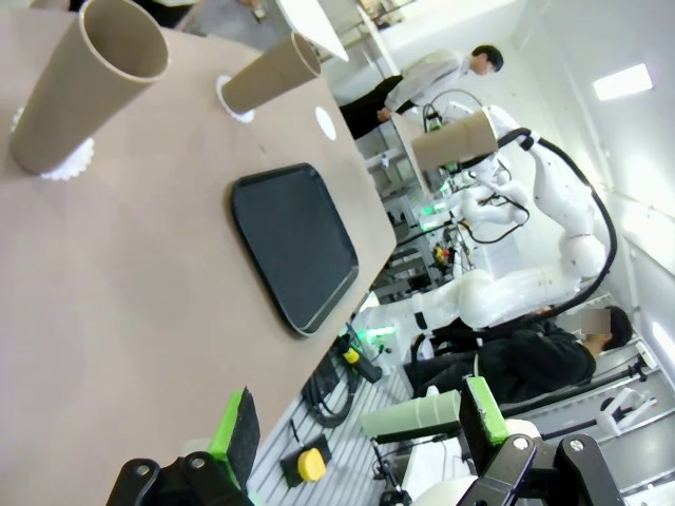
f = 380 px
Compute the depth of the spot at <197, 131> in camera coordinates. Answer in m. Digits only.

0.51

Compute the depth of the spot at <334, 280> in camera coordinates. Answer in m. Digits only.

0.74

Compute the depth of the spot at <438, 35> in camera coordinates. Answer in m. Digits only.

3.40

Compute the depth of the spot at <412, 127> in camera coordinates. Answer in m. Digits only.

2.65

Compute the depth of the spot at <555, 79> in camera coordinates. Answer in m. Digits only.

3.83

Compute the depth of the spot at <606, 364> in camera coordinates. Answer in m. Digits only.

3.19

Guess how far the spot at <115, 119> is from the lens. Answer in m. Digits only.

0.38

